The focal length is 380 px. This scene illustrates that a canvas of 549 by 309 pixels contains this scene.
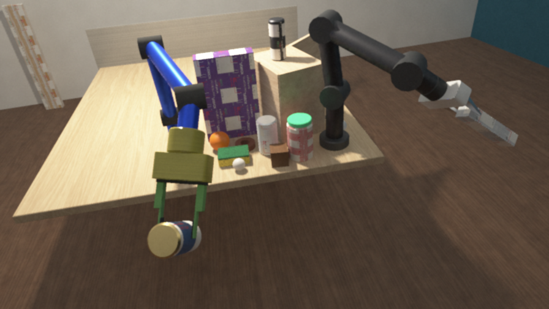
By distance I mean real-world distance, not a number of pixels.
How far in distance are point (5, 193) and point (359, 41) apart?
2.344 metres

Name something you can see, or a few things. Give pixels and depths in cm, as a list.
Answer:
- jar (300,137): 117.2 cm
- box (229,91): 129.0 cm
- can (266,133): 122.2 cm

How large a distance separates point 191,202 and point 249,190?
1.091ft

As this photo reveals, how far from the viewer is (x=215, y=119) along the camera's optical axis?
1.335 m

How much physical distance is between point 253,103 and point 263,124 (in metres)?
0.154

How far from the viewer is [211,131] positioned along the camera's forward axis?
1357 mm

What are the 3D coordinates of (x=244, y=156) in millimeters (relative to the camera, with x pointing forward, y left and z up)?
(1224, 98, -7)

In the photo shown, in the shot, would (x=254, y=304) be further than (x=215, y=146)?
Yes

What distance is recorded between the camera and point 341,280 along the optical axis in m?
1.627

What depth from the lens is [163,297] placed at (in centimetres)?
161.8

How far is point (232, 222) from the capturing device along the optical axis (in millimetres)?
1971

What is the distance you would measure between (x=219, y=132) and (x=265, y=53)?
331 millimetres

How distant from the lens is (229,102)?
1.310 metres

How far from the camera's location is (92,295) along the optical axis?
1648 mm

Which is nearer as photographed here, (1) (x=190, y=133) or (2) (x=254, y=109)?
(1) (x=190, y=133)

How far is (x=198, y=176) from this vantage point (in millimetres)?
745

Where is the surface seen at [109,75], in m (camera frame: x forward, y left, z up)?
(2.033, 0.883, 0.424)

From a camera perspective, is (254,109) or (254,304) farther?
(254,304)
